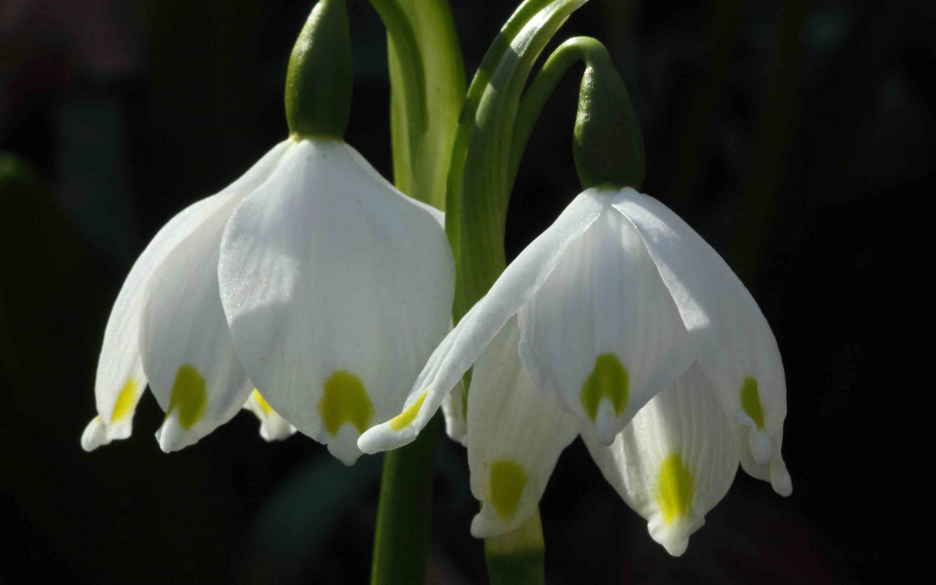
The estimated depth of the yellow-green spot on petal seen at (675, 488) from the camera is 4.5 inches.
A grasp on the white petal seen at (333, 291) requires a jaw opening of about 0.6 inches.
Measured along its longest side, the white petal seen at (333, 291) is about 0.9 inches.
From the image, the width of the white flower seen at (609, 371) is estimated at 1.1 inches.
